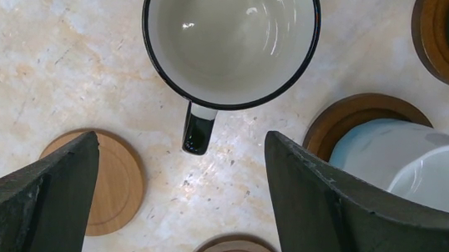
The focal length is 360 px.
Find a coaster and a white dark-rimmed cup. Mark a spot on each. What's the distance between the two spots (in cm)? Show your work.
Coaster: pixel (118, 194), depth ~ 29.2 cm
White dark-rimmed cup: pixel (231, 9), depth ~ 27.3 cm
Offset in the image plane ~ 17.1 cm
Depth offset = 29.2 - 27.3 = 1.9 cm
Distance = sqrt(offset in the image plane**2 + depth offset**2) = sqrt(17.1**2 + 1.9**2) = 17.2 cm
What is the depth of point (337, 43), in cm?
28.4
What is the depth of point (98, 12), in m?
0.28
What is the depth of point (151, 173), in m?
0.30
